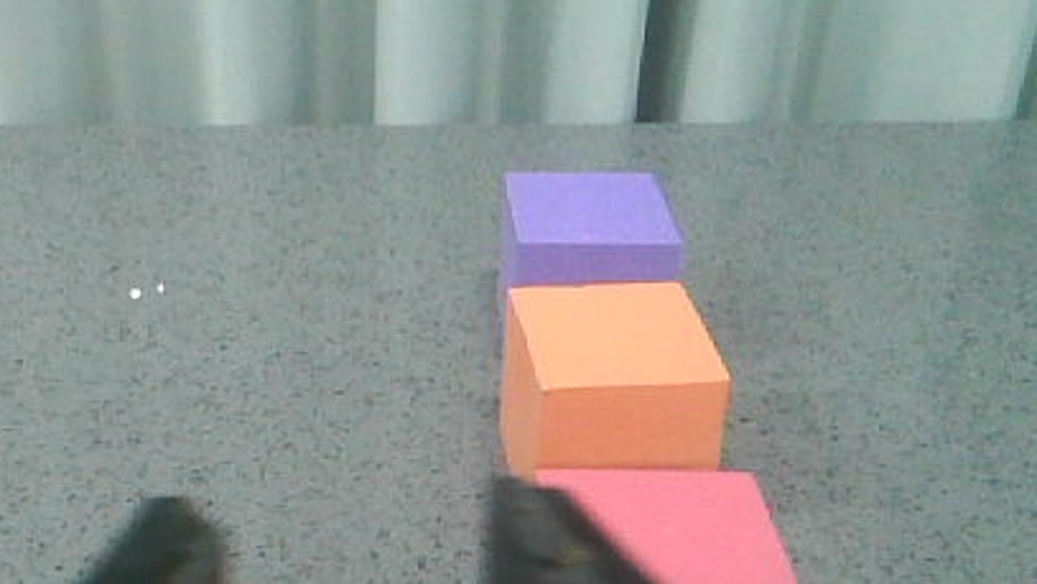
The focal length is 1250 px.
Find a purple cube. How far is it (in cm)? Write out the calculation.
Pixel: (572, 225)
Endpoints: (503, 234), (681, 234)
Apparent size = 681 - 503 = 178 px
Actual size ≈ 6.6 cm
Depth = focal length * actual size / apparent size = 1250 * 6.6 / 178 = 46.3 cm
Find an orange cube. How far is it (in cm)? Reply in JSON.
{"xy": [617, 381], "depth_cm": 38.5}
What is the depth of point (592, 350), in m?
0.40
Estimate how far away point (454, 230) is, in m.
0.60
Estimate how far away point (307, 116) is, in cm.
73.3
